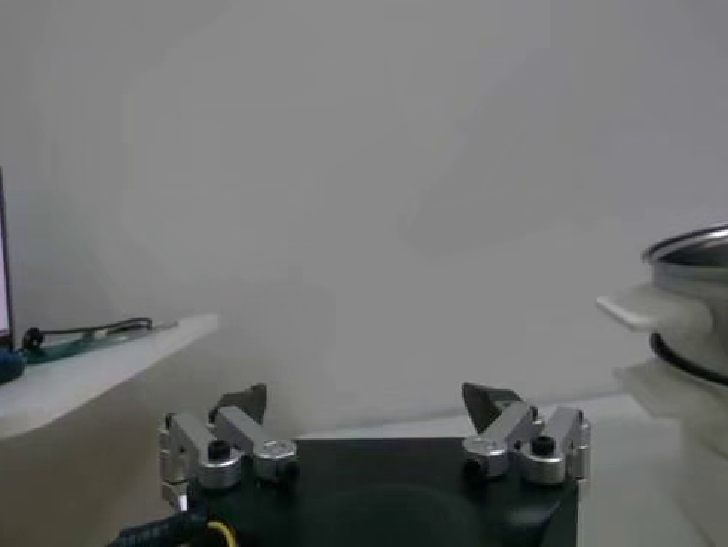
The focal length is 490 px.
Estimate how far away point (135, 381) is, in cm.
80.7
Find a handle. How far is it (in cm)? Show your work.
Pixel: (648, 308)
Opposite edges: (596, 302), (711, 315)
Size in the image = √((711 - 596)² + (315 - 302)²) = 116 px
Actual size ≈ 8.3 cm
Distance from the camera = focal length · actual size / size in the image = 490 · 8.3 / 116 = 35.1 cm
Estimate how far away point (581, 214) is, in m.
0.632
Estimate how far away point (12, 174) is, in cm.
78.9
